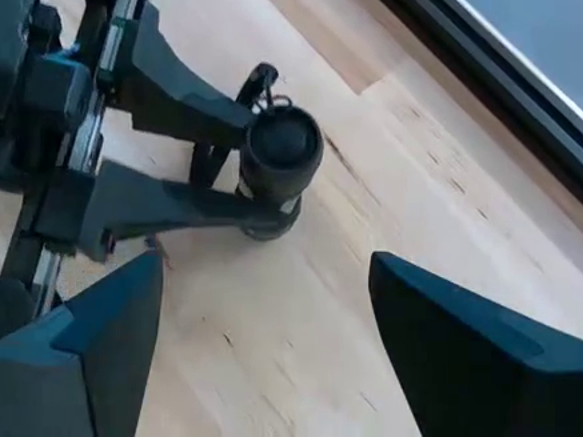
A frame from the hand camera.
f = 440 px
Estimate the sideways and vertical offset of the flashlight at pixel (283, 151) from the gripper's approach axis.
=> Shift 0.2 inches right and 0.8 inches up.
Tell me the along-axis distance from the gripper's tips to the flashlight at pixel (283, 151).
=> The flashlight at pixel (283, 151) is 1.6 inches ahead.
